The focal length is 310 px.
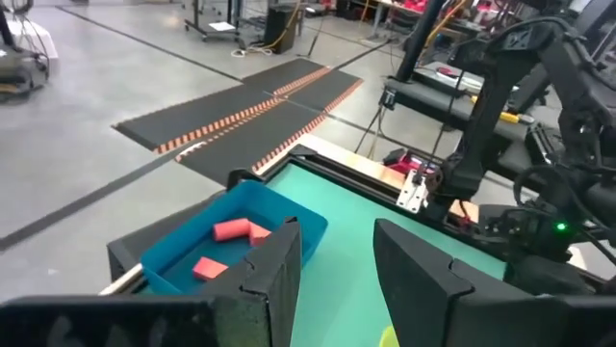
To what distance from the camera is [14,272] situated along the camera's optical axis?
49.04 inches

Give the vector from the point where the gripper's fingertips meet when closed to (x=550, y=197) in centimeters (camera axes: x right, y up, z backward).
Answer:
(29.2, -0.7, -28.0)

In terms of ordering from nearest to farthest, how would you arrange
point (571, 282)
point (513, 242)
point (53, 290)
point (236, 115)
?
point (571, 282)
point (513, 242)
point (53, 290)
point (236, 115)

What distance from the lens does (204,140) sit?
224.9 centimetres

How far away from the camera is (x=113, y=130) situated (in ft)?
6.99

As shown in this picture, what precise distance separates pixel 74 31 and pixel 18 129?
6.752ft

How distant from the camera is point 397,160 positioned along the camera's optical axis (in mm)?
1820

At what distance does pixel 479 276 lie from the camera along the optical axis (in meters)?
0.07

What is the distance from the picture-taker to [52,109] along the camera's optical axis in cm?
218.7

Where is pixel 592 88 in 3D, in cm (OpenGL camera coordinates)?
(33.5, 10.5, -36.7)

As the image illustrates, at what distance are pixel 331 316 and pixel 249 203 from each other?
0.871 feet

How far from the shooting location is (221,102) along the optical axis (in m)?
2.75

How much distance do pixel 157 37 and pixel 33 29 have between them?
52.18 inches

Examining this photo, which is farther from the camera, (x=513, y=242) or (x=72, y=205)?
(x=72, y=205)

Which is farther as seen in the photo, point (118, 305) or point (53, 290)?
point (53, 290)

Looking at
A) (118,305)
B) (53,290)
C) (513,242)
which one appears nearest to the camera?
(118,305)

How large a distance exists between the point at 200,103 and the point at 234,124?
1.409 feet

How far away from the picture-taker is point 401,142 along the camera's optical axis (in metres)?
2.92

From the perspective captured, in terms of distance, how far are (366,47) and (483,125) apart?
4991mm

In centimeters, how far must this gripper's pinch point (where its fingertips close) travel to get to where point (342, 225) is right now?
54.6

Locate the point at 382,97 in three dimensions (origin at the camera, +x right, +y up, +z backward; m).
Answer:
(0.261, 0.285, -1.133)

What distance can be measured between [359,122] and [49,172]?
2.36 metres

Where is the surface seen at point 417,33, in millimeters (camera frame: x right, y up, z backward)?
(342, 460, -996)

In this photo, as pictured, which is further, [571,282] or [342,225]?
[342,225]

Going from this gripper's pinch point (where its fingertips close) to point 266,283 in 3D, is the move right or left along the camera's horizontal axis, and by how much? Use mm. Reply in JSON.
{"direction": "left", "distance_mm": 19}

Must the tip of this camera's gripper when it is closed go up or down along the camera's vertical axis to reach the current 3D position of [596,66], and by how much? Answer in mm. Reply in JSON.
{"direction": "up", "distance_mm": 158}

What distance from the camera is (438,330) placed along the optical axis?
0.06 metres
